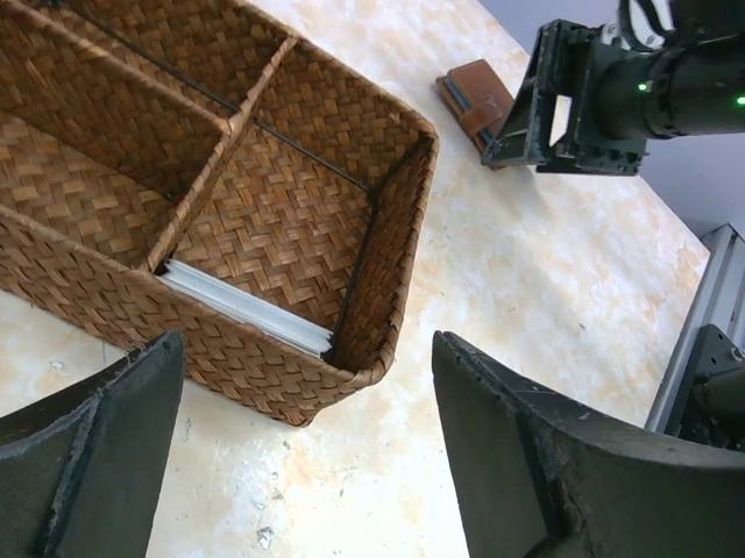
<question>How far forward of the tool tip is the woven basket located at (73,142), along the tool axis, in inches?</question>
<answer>About 6.3 inches along the axis.</answer>
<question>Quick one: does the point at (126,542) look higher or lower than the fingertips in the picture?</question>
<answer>The point at (126,542) is lower in the picture.</answer>
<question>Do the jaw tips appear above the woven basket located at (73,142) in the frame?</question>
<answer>No.</answer>
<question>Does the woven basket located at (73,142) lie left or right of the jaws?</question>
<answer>I'd say left.</answer>
